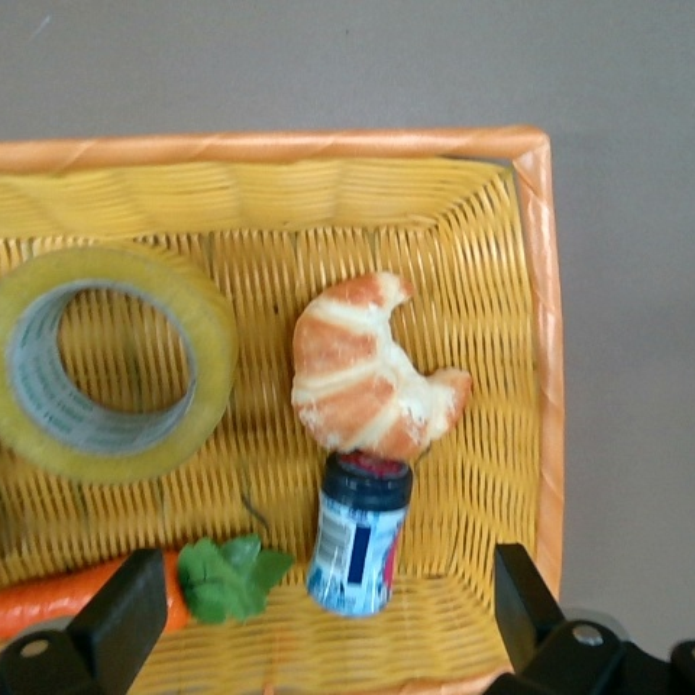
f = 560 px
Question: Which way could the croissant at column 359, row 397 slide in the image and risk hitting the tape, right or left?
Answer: left

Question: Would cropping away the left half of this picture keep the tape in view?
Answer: no

